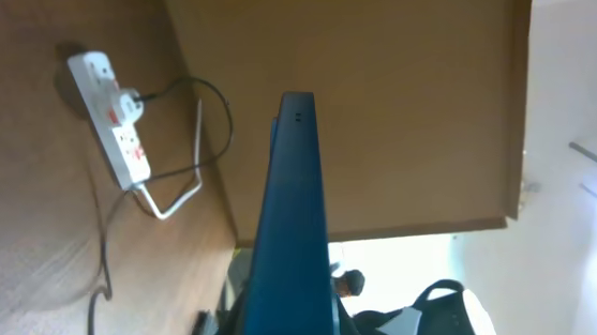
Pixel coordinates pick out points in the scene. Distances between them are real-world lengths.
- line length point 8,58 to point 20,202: 16.1 cm
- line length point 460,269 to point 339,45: 279.2 cm
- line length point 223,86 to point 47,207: 55.5 cm
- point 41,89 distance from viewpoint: 41.3 cm
